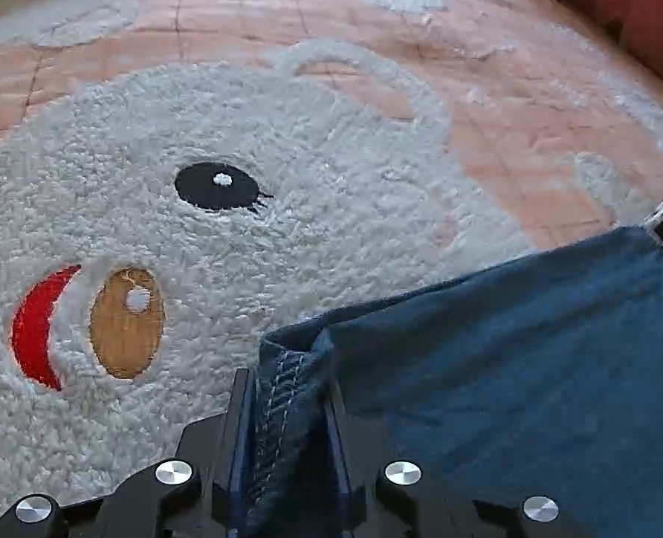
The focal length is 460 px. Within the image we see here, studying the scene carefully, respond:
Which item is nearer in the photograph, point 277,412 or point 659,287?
point 277,412

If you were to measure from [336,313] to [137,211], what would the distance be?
7.9cm

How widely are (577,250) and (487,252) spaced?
0.042m

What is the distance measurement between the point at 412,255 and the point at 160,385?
98mm

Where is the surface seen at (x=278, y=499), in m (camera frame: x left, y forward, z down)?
(0.012, 0.099, 0.055)

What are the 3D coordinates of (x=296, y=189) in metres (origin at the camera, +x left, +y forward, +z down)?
(0.013, 0.172, -0.030)

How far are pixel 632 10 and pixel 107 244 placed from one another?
0.619 m

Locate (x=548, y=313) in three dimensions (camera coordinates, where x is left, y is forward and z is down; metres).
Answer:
(-0.077, 0.149, 0.015)

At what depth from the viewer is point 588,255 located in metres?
0.174

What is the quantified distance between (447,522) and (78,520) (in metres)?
0.063

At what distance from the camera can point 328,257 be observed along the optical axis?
0.155 metres

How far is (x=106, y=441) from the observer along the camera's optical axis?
10.3cm

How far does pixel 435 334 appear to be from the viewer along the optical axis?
13.2 cm

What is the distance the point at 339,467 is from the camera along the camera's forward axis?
0.080 m

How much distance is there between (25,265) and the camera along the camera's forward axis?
12.8cm

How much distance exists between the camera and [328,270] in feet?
0.496

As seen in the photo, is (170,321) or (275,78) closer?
(170,321)

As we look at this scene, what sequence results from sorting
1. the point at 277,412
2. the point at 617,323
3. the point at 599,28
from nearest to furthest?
the point at 277,412 → the point at 617,323 → the point at 599,28

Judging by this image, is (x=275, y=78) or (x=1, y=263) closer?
(x=1, y=263)

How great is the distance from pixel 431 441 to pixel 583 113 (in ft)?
0.927

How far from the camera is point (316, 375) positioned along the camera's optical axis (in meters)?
0.114

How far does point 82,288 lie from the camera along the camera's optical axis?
128mm

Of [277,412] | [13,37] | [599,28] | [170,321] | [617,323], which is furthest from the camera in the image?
[599,28]
